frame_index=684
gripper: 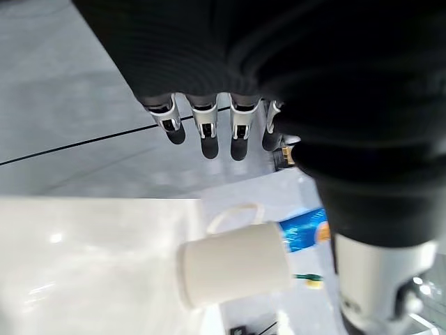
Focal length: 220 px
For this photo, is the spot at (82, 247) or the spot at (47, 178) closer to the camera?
The spot at (82, 247)
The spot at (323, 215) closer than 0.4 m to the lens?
Yes
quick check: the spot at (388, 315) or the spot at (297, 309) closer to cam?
The spot at (388, 315)
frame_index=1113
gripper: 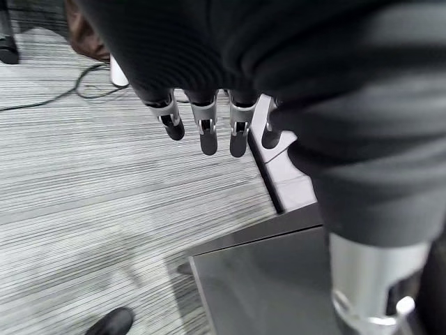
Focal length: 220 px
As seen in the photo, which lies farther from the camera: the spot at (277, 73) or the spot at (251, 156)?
The spot at (251, 156)
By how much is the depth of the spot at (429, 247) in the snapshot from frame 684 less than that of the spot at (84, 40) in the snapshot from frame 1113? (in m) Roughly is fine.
0.58 m
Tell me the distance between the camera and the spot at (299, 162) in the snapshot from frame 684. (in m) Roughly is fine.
0.08 m
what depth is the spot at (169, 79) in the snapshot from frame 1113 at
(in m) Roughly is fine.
0.08 m
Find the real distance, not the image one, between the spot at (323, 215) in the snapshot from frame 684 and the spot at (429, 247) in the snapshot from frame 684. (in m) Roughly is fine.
0.24 m
